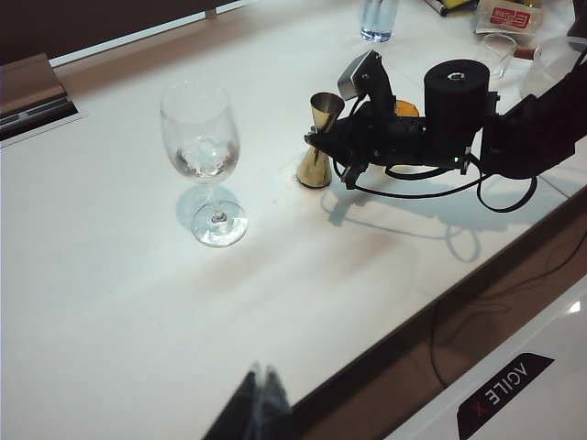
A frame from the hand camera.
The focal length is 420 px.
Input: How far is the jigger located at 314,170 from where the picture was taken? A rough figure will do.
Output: 588 millimetres
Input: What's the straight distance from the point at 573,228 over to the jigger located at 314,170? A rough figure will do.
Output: 936 millimetres
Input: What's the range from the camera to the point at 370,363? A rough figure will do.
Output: 924 millimetres
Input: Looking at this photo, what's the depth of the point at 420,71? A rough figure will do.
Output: 773 millimetres
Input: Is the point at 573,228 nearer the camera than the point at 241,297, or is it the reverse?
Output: The point at 241,297
